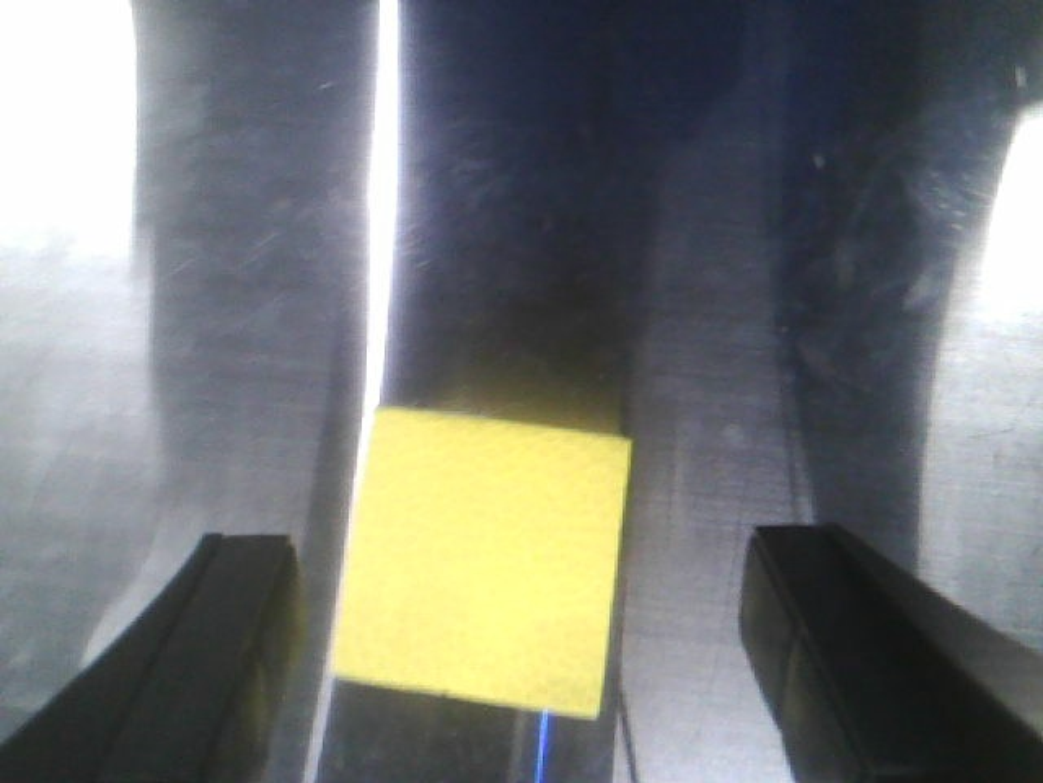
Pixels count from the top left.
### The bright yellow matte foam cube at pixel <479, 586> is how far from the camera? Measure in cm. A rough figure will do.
15 cm, roughly.

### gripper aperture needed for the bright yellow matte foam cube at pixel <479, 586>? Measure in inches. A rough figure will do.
Somewhere near 2 in.

